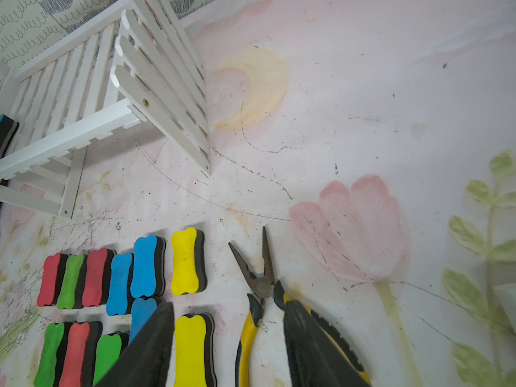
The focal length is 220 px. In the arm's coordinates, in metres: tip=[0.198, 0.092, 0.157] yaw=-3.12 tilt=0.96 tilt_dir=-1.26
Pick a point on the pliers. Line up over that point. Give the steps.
Pliers: pixel (260, 284)
Spot straight below the gripper: (280, 306)
Gap right in the image ≈ -0.019 m
Gap up in the image ≈ 0.018 m
Image right, in the arm's axes = (cos(yaw), sin(yaw)) = (cos(-3.12), sin(-3.12)) = (-1.000, -0.022)
Image up, in the arm's axes = (-sin(yaw), cos(yaw)) = (0.022, -1.000)
Move = gap right * image right + gap up * image up = -0.019 * (-1.000, -0.022) + 0.018 * (0.022, -1.000) = (0.019, -0.018) m
New position = tip + move = (0.198, 0.092) + (0.019, -0.018) = (0.217, 0.074) m
Distance to move = sqrt(0.019^2 + (-0.018)^2) = 0.026 m
Already lined up (within 0.02 m)? 0.026 >= 0.02, so no
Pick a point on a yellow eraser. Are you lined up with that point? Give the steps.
Yellow eraser: pixel (187, 241)
Spot straight below the gripper: (280, 306)
Gap right in the image ≈ -0.105 m
Gap up in the image ≈ 0.064 m
Image right, in the arm's axes = (cos(yaw), sin(yaw)) = (cos(-3.12), sin(-3.12)) = (-1.000, -0.022)
Image up, in the arm's axes = (-sin(yaw), cos(yaw)) = (0.022, -1.000)
Move = gap right * image right + gap up * image up = -0.105 * (-1.000, -0.022) + 0.064 * (0.022, -1.000) = (0.106, -0.062) m
New position = tip + move = (0.198, 0.092) + (0.106, -0.062) = (0.304, 0.030) m
Distance to move = sqrt(0.106^2 + (-0.062)^2) = 0.123 m
Lined up (within 0.02 m)? 0.123 >= 0.02, so no
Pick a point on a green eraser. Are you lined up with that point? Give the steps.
Green eraser: pixel (73, 282)
Spot straight below the gripper: (280, 306)
Gap right in the image ≈ -0.296 m
Gap up in the image ≈ 0.022 m
Image right, in the arm's axes = (cos(yaw), sin(yaw)) = (cos(-3.12), sin(-3.12)) = (-1.000, -0.022)
Image up, in the arm's axes = (-sin(yaw), cos(yaw)) = (0.022, -1.000)
Move = gap right * image right + gap up * image up = -0.296 * (-1.000, -0.022) + 0.022 * (0.022, -1.000) = (0.296, -0.015) m
New position = tip + move = (0.198, 0.092) + (0.296, -0.015) = (0.494, 0.077) m
Distance to move = sqrt(0.296^2 + (-0.015)^2) = 0.296 m
Lined up (within 0.02 m)? 0.296 >= 0.02, so no
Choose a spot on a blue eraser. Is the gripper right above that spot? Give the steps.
Blue eraser: pixel (146, 285)
Spot straight below the gripper: (280, 306)
Gap right in the image ≈ -0.161 m
Gap up in the image ≈ 0.018 m
Image right, in the arm's axes = (cos(yaw), sin(yaw)) = (cos(-3.12), sin(-3.12)) = (-1.000, -0.022)
Image up, in the arm's axes = (-sin(yaw), cos(yaw)) = (0.022, -1.000)
Move = gap right * image right + gap up * image up = -0.161 * (-1.000, -0.022) + 0.018 * (0.022, -1.000) = (0.161, -0.014) m
New position = tip + move = (0.198, 0.092) + (0.161, -0.014) = (0.359, 0.078) m
Distance to move = sqrt(0.161^2 + (-0.014)^2) = 0.162 m
Lined up (within 0.02 m)? 0.162 >= 0.02, so no
